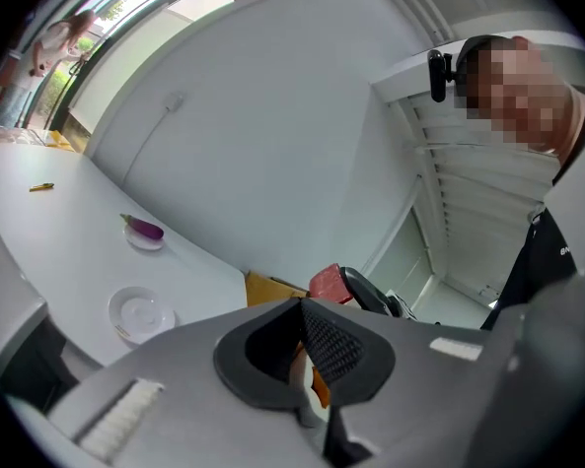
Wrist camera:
Relative to the camera, the point at (315, 216) sits at a depth of 98.8 centimetres.
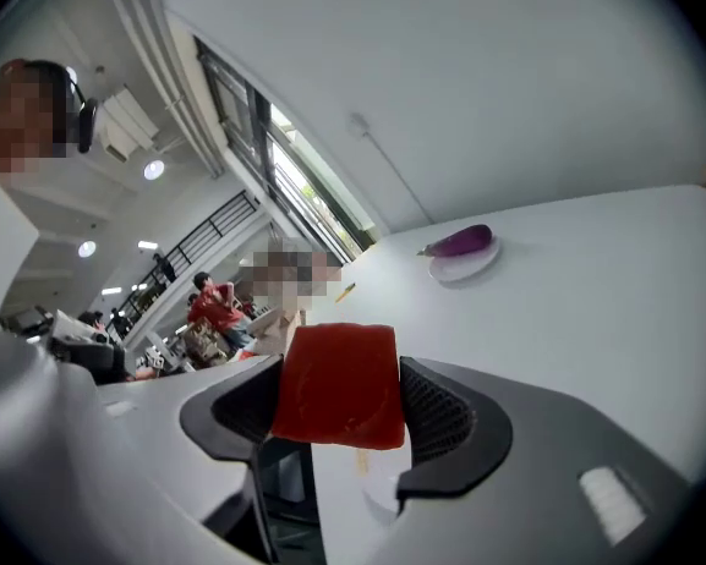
Relative to the camera, the point at (466, 170) sits at a depth of 44.9 centimetres.
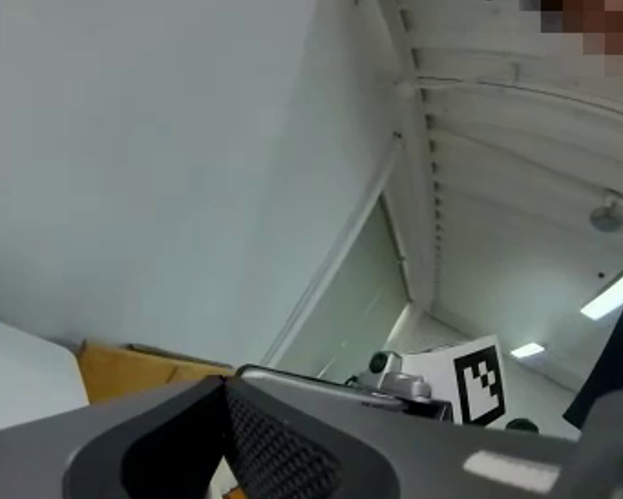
Relative to the camera, the point at (406, 198) sits at a depth of 248.8 centimetres.
